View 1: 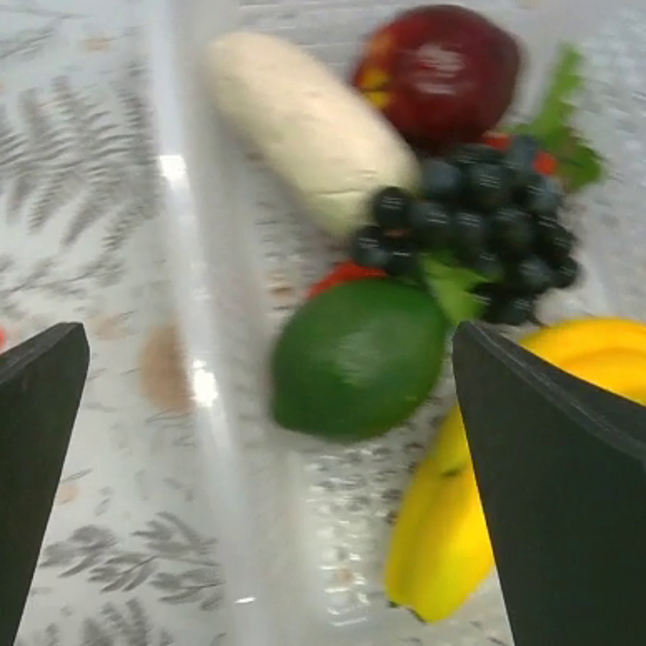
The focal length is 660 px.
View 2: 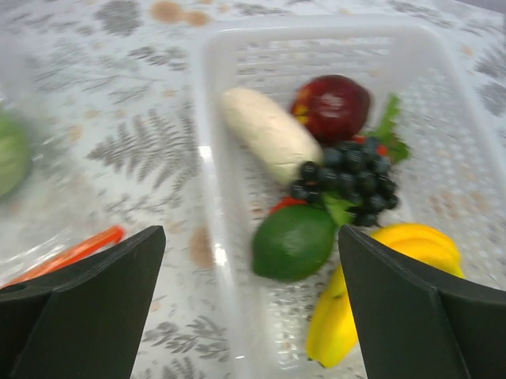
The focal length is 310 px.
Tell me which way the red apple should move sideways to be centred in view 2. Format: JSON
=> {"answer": "left"}
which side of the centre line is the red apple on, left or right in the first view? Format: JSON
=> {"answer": "right"}
